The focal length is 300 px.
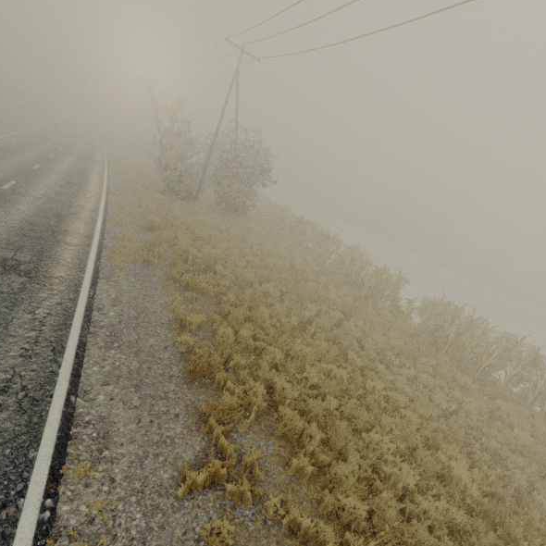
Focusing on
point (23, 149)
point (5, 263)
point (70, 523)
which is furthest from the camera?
point (23, 149)

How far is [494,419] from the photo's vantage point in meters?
8.88

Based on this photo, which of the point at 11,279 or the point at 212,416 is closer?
the point at 212,416

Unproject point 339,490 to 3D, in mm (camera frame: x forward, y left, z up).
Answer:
(5007, -1131, -3712)

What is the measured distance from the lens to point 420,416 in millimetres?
7810

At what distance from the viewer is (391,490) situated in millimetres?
5402

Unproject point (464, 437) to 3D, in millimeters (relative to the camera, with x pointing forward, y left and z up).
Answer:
(7253, -4690, -4036)

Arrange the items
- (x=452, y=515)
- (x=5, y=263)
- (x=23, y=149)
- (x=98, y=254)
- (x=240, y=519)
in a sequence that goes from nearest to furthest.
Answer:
(x=240, y=519)
(x=452, y=515)
(x=5, y=263)
(x=98, y=254)
(x=23, y=149)

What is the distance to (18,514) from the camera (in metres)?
3.28

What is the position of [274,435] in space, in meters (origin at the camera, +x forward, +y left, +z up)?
(5.78, -0.03, -3.20)

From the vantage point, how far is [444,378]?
992cm

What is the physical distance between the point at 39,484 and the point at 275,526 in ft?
10.4

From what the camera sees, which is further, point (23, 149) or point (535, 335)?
point (535, 335)

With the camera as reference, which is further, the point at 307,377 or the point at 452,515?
the point at 307,377

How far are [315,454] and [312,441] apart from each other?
0.83ft

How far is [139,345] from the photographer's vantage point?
674 cm

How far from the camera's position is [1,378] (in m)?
4.66

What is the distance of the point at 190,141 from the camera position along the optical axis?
2598cm

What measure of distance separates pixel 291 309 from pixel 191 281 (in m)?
3.98

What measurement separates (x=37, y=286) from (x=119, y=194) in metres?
13.4

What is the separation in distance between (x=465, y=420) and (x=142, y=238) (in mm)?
13497

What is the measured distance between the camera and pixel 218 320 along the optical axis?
881cm
